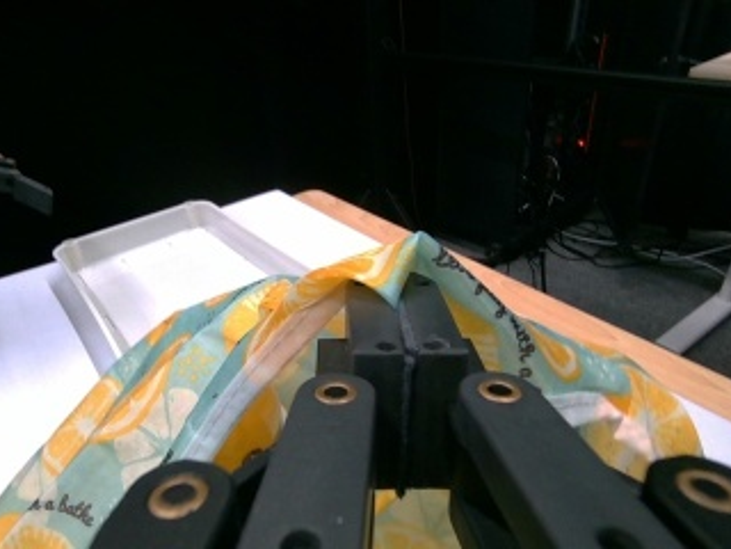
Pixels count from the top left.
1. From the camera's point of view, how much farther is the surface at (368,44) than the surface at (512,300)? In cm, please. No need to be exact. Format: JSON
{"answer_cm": 96}
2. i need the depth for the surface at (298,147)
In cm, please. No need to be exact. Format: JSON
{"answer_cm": 165}
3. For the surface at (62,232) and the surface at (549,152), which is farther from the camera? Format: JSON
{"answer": "surface at (549,152)"}
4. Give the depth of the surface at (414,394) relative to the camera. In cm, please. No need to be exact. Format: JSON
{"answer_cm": 8}
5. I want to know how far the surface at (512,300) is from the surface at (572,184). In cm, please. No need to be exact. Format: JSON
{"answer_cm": 172}
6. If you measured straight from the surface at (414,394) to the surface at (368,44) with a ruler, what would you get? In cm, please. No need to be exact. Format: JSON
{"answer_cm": 158}
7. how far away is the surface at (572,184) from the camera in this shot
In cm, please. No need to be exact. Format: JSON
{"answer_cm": 206}
